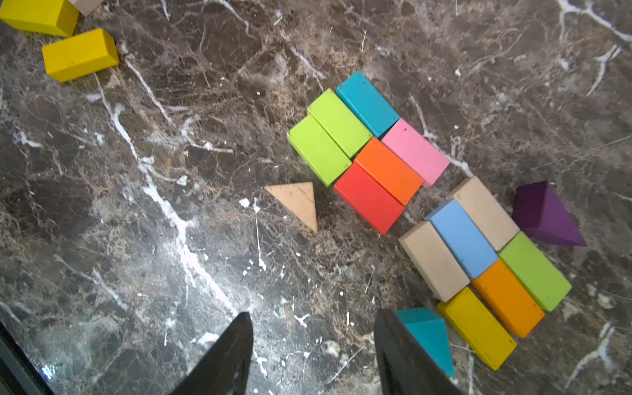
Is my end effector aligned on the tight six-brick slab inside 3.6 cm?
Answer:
no
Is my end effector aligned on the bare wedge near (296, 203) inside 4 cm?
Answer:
yes
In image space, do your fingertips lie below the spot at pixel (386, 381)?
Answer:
no
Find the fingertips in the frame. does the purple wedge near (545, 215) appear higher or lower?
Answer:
higher
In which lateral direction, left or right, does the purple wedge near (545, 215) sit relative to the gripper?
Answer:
right
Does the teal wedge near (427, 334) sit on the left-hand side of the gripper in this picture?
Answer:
no
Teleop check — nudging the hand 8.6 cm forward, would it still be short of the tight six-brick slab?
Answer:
yes
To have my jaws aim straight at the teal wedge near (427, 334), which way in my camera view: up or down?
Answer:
down
